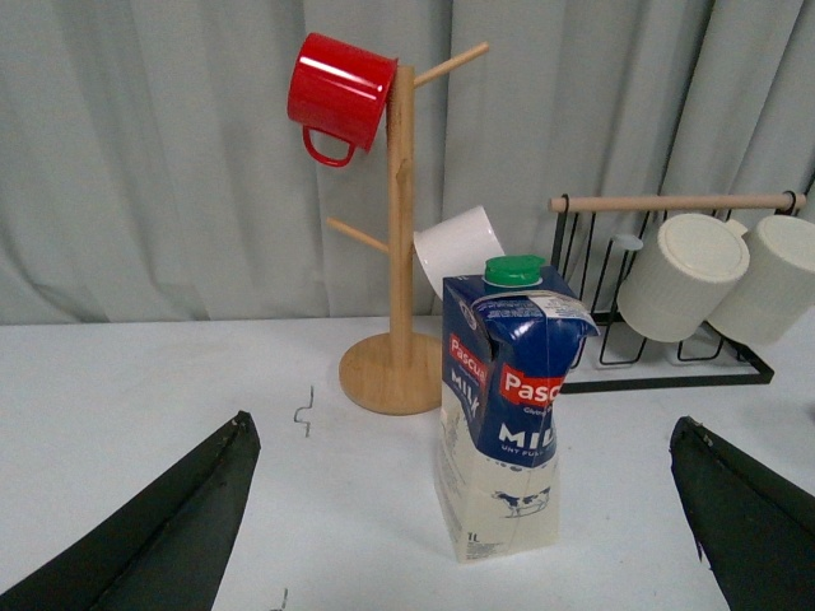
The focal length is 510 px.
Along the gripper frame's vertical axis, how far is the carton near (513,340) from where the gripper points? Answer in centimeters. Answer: down 6.1 cm
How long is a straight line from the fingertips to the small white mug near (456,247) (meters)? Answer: approximately 0.331 m
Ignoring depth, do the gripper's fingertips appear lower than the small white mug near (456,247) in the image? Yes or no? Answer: yes
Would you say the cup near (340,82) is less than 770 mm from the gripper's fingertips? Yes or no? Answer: yes
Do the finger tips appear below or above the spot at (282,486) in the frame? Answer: above
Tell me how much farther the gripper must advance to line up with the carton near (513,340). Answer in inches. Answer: approximately 4.8 in
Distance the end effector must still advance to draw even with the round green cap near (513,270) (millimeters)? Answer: approximately 169 mm
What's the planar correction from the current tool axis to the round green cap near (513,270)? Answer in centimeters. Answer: right 4.8 cm, down 4.6 cm
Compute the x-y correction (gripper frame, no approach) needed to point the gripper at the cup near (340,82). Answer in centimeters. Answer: left 5.5 cm, up 3.2 cm
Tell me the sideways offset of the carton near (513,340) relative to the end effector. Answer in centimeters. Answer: right 4.1 cm
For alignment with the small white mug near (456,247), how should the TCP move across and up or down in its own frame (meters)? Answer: right 0.032 m, down 0.095 m
